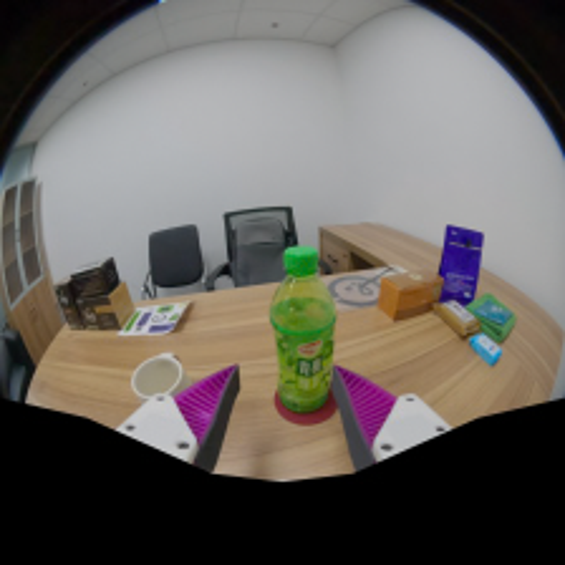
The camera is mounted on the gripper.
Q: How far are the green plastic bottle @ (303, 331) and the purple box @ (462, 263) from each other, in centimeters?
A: 48.1
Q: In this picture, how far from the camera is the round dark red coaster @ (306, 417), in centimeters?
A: 23.9
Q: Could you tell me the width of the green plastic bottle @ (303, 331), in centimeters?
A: 5.3
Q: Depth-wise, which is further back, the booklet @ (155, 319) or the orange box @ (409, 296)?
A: booklet
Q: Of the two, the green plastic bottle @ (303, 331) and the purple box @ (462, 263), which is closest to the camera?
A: green plastic bottle
